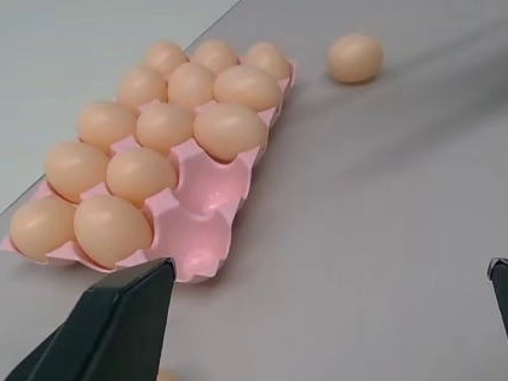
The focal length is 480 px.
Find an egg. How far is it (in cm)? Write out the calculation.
Location: (356, 58)
Endpoints: (327, 59), (382, 59)
Apparent span = 382 - 327 = 55 px
Real span ≈ 4.5 cm
Depth = focal length × real span / apparent span = 480 × 4.5 / 55 = 39.3 cm
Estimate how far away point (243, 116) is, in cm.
30.9
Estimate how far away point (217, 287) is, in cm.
27.7
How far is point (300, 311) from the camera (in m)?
0.257
